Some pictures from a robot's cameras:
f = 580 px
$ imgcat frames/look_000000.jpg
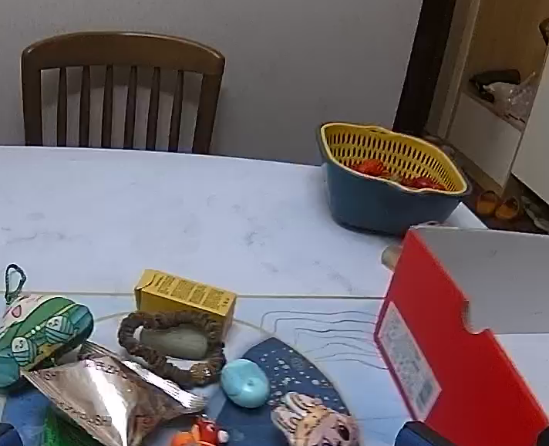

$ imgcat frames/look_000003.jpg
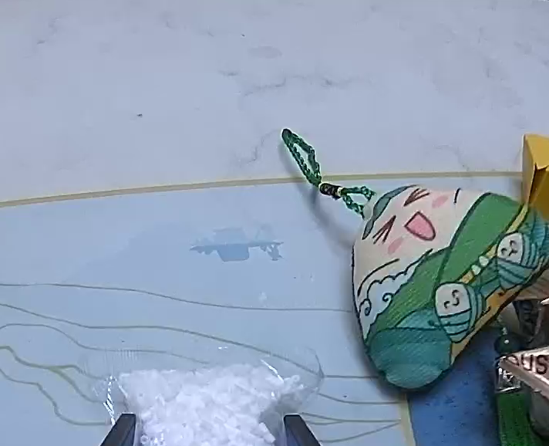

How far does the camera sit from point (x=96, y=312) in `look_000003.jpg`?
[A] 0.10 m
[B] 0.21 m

B

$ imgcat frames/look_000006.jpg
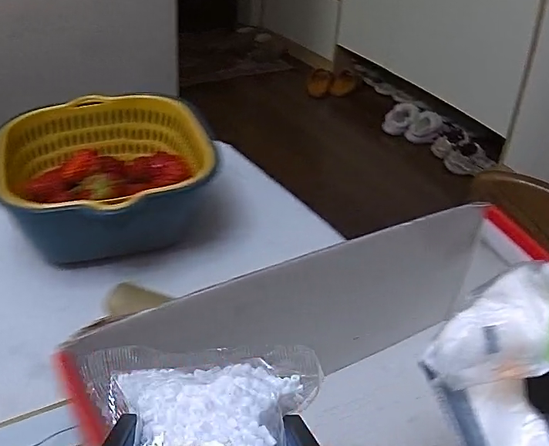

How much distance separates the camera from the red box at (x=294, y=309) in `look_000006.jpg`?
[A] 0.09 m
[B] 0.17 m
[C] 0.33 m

C

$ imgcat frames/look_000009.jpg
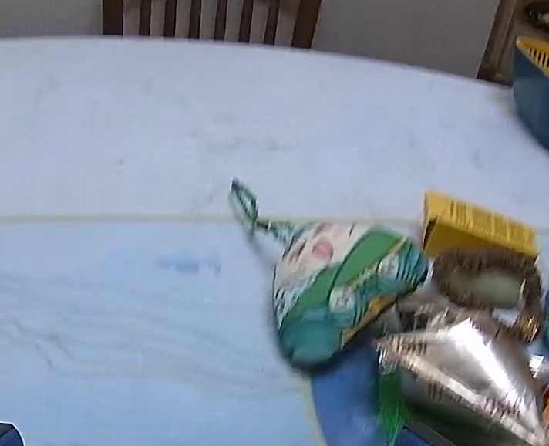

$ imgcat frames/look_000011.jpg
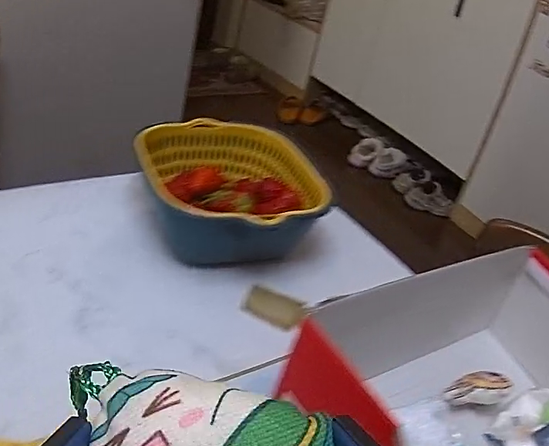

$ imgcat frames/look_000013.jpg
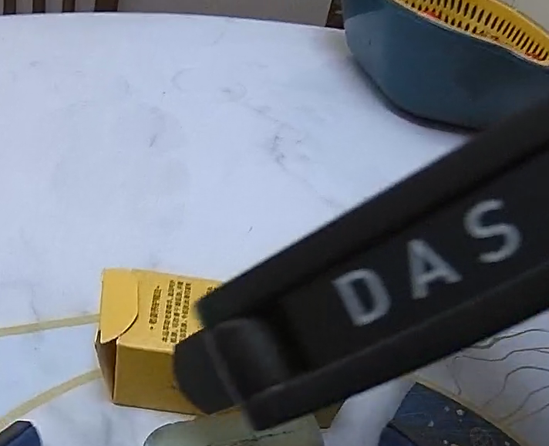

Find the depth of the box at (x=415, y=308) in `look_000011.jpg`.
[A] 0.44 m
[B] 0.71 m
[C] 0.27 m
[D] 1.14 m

A

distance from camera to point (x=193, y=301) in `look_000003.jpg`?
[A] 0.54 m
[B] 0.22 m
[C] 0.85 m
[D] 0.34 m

B

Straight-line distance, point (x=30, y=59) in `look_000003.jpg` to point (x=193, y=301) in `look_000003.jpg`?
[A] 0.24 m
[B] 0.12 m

A

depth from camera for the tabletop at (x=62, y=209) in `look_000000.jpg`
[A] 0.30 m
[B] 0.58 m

B

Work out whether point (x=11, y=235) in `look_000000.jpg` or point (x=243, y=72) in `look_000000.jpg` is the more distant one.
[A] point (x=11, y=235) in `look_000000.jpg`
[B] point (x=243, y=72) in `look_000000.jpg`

B

